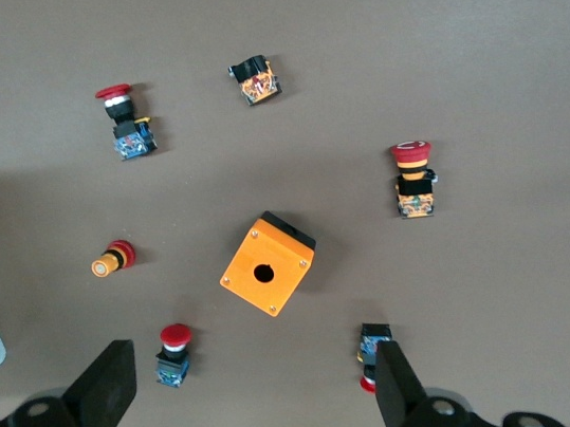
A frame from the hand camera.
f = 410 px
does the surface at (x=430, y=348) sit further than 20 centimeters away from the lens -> Yes.
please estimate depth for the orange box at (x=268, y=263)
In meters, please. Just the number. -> 0.424
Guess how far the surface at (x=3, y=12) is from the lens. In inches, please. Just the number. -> 18.2
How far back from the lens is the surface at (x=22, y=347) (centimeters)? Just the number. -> 60.6
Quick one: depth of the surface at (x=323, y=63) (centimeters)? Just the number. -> 41.8
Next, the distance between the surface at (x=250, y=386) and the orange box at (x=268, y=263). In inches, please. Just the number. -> 8.9
